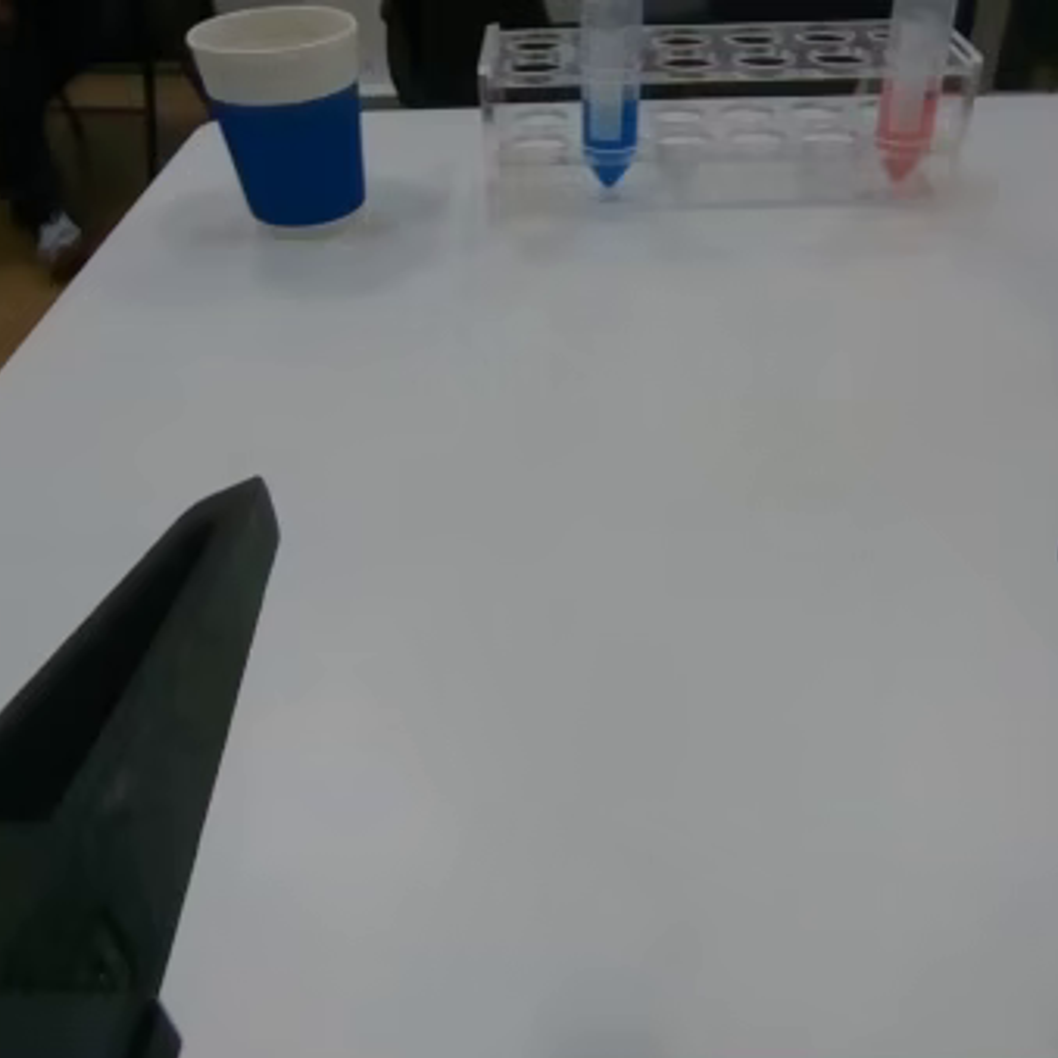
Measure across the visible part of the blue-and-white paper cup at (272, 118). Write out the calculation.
Actual size ≈ 6.4 cm
Edges: (217, 121), (357, 115)
Size in pixels = √((357 - 217)² + (121 - 115)²) = 140 px
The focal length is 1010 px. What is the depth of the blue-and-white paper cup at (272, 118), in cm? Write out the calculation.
Depth = focal length × actual size / size in pixels = 1010 × 6.4 / 140 = 46.2 cm
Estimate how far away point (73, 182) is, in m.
2.438
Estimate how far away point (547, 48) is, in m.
0.511
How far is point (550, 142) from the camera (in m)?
0.542
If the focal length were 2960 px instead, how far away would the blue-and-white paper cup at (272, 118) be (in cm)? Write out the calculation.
Depth = focal length × actual size / size in pixels = 2960 × 6.4 / 140 = 135.3 cm
